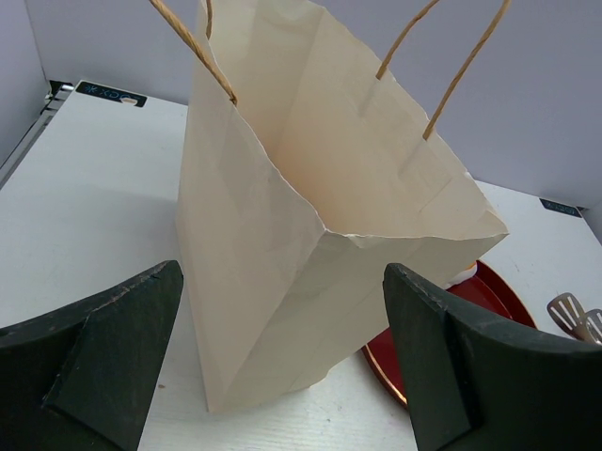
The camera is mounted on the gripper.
How far does the bag at pixel (310, 244) lie from the point of view of this shot? (in centimetres) Return JSON.
Answer: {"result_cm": 16.5}
How far away does the spot at (401, 101) sit from the point where this was shot? (in centimetres) Return JSON.
Answer: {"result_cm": 28.6}
Out of the spot at (289, 241) and the plate at pixel (480, 291), which one is the farther away? Return JSON.
Answer: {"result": "plate at pixel (480, 291)"}
From the camera's point of view, is the spot at (578, 105) more than 150 centimetres away? Return JSON.
Answer: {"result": false}
